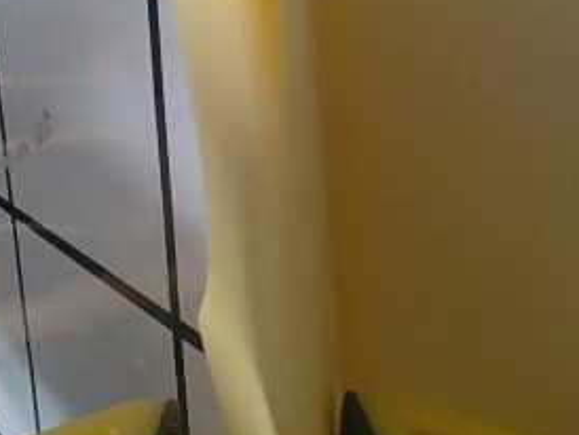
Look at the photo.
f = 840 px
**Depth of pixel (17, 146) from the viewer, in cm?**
around 23 cm

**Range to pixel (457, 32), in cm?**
around 9 cm

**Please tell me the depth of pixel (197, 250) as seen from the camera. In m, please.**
around 0.15 m

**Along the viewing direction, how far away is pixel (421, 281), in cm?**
around 11 cm

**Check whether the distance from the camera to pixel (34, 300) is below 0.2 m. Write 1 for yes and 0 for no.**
0

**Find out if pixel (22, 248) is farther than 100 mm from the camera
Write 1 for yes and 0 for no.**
1

